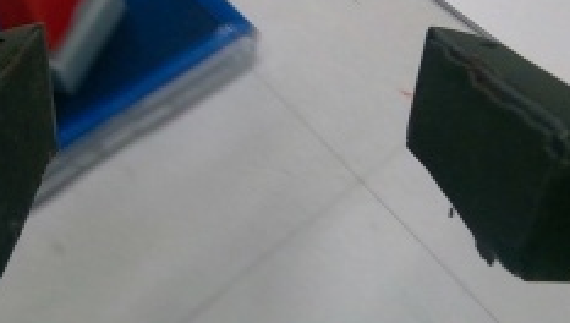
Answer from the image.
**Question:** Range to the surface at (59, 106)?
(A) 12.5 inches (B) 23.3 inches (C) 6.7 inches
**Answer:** C

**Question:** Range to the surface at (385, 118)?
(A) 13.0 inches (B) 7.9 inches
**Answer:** B

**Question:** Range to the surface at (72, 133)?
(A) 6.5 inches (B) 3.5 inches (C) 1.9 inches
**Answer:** A

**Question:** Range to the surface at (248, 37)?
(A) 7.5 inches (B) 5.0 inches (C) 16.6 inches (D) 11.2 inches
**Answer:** A

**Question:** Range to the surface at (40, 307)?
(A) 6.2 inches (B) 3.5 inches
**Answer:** A

